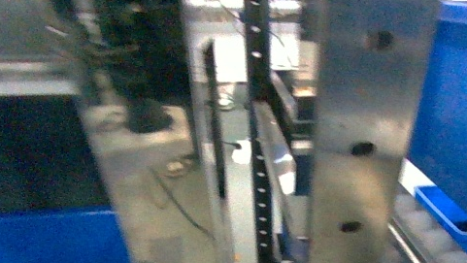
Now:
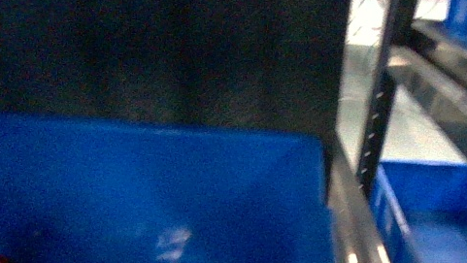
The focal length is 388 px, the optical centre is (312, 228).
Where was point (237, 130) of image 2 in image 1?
[90, 207]
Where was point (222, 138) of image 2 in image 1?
[76, 215]
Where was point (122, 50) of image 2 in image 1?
out of view
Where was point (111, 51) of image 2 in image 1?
out of view
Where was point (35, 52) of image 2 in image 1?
out of view
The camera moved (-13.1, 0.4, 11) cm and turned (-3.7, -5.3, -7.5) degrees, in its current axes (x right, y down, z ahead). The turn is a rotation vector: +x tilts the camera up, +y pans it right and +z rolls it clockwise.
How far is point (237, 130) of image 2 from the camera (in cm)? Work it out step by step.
Same point in image 1: (90, 207)
Lens distortion: small
Without the rotation = (90, 207) rotated by (3.7, 5.3, 7.5) degrees = (140, 158)
Shift in x = 140 - 237 = -97 px
Pixels from centre = 140 - 312 = -172 px
Depth = (focal length × move right - pixels from centre × move ahead) / shift = (388 × (-13.1) - (-172) × 11) / (-97) = (-5082.8 - (-1892)) / (-97) = -3190.8 / (-97) = 32.9 cm
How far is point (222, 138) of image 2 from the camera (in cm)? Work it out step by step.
Same point in image 1: (76, 215)
Lens distortion: small
Without the rotation = (76, 215) rotated by (3.7, 5.3, 7.5) degrees = (126, 164)
Shift in x = 126 - 222 = -96 px
Pixels from centre = 126 - 312 = -186 px
Depth = (focal length × move right - pixels from centre × move ahead) / shift = (388 × (-13.1) - (-186) × 11) / (-96) = (-5082.8 - (-2046)) / (-96) = -3036.8 / (-96) = 31.6 cm
